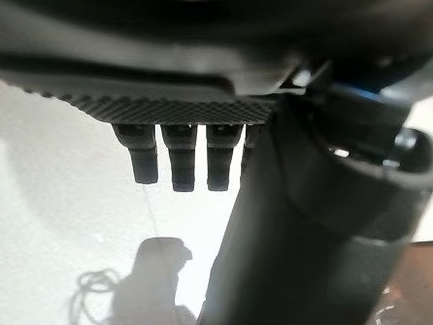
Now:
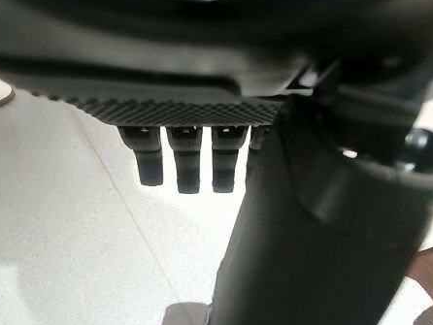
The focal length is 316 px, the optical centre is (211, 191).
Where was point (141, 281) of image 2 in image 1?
[122, 197]
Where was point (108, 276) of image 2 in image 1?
[92, 182]
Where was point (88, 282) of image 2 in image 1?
[72, 183]
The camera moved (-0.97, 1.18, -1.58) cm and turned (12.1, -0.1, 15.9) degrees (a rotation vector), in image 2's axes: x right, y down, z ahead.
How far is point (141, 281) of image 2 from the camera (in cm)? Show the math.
Match in image 1: (122, 197)
Lens distortion: small
Without the rotation = (122, 197) rotated by (-12.1, 0.1, -15.9) degrees = (134, 289)
Disparity in y = 289 − 281 = 8 px, too small to triangulate
Depth by eye ≈ 65.9 cm
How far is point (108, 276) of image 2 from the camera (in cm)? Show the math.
Match in image 1: (92, 182)
Lens distortion: small
Without the rotation = (92, 182) rotated by (-12.1, 0.1, -15.9) degrees = (101, 283)
Disparity in x = 101 − 108 = -7 px, too small to triangulate
Depth by eye ≈ 66.7 cm
